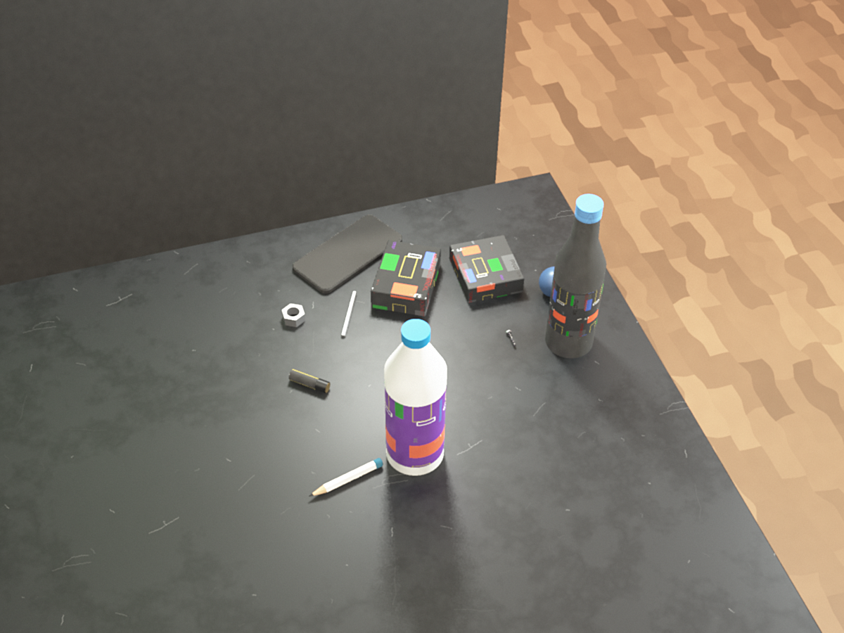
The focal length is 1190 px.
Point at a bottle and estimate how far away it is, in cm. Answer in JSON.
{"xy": [415, 402], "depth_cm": 125.2}
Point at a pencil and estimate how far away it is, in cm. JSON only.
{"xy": [349, 477], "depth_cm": 133.7}
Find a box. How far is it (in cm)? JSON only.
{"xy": [486, 269], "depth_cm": 153.7}
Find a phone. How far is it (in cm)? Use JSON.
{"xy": [345, 254], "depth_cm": 157.9}
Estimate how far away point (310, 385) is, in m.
1.43
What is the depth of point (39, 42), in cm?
156.5
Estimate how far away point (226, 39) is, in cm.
164.9
